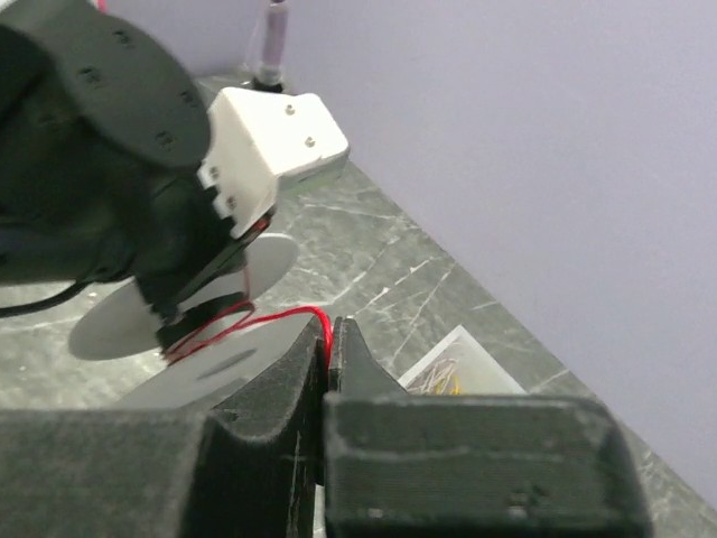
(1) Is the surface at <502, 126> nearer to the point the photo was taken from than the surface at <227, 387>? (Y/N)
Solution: N
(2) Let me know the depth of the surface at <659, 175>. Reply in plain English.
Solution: Depth: 58.7 cm.
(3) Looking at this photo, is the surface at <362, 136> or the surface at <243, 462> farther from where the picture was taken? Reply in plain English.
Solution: That would be the surface at <362, 136>.
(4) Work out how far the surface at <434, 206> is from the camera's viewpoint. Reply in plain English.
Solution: Approximately 81.0 cm.
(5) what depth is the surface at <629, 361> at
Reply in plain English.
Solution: About 70.3 cm from the camera.
